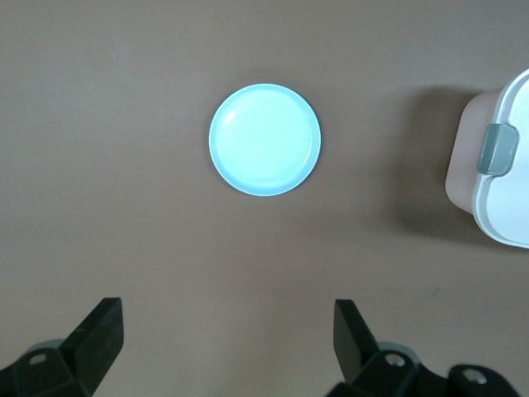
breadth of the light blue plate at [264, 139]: 186 mm
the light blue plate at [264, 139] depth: 609 mm
